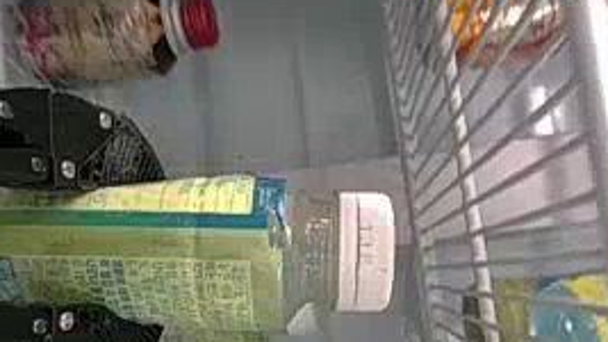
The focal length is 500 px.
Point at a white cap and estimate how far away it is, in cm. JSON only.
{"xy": [365, 226], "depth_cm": 15.6}
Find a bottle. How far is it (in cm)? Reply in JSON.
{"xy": [110, 33], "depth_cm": 32.3}
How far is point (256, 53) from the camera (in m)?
0.486
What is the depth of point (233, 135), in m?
0.487
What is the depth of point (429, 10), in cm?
31.4
